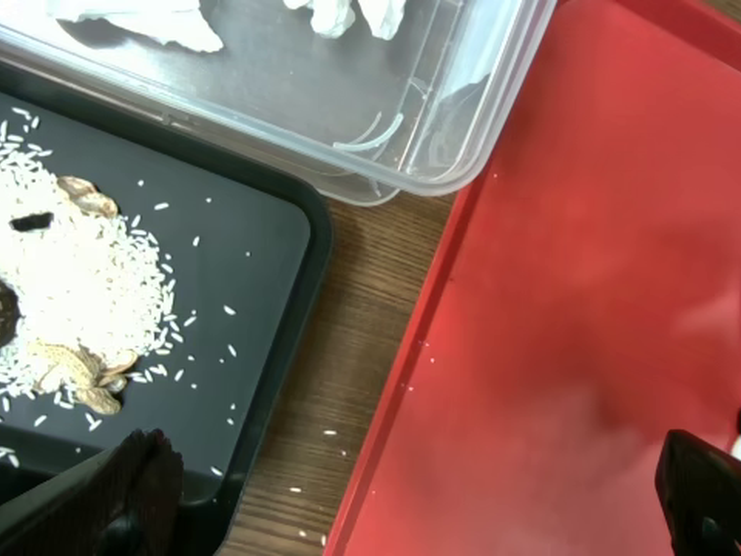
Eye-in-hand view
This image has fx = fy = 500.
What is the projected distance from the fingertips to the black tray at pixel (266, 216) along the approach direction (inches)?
6.6 in
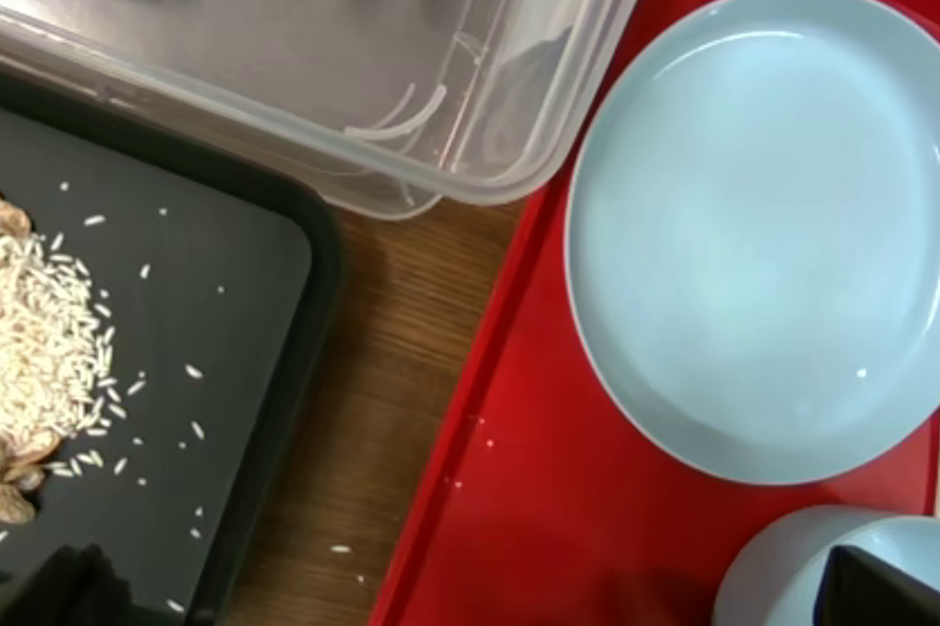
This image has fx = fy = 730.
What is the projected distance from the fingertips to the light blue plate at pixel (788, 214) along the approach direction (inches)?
8.2 in
